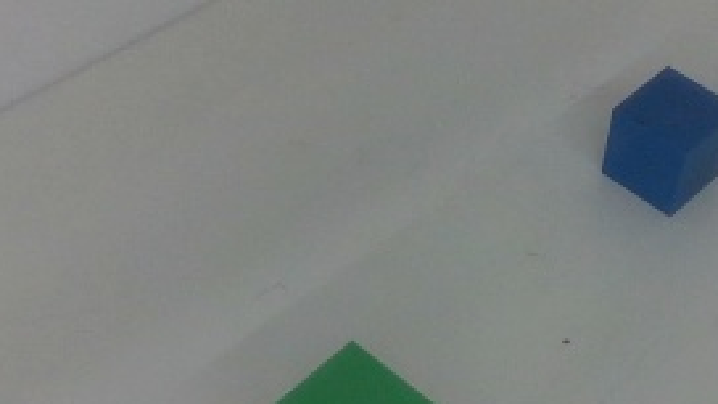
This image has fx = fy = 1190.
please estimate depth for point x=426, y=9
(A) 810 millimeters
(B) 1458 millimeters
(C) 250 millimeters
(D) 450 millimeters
(A) 810 millimeters
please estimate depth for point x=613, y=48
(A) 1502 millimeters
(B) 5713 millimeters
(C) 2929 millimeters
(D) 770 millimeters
(D) 770 millimeters
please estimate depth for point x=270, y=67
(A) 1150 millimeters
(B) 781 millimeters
(B) 781 millimeters
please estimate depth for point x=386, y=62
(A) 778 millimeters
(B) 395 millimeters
(A) 778 millimeters
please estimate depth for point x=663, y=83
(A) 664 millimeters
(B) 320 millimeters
(A) 664 millimeters
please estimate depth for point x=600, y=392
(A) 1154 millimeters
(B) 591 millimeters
(B) 591 millimeters
